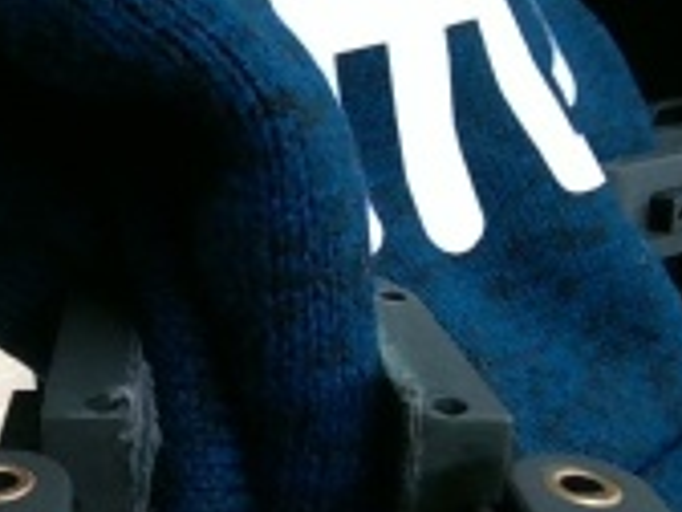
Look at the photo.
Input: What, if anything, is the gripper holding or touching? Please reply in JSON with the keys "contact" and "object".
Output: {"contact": true, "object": "blue knitted fabric"}
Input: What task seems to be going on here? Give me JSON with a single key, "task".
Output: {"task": "handling a piece of fabric, perhaps a garment"}
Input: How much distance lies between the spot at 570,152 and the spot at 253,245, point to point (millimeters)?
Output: Roughly 129 millimetres
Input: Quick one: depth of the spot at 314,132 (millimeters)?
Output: Roughly 82 millimetres
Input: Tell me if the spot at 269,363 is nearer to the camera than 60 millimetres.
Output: No
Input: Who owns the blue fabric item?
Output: Can't tell from the photo.
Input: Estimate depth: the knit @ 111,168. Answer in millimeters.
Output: Roughly 93 millimetres
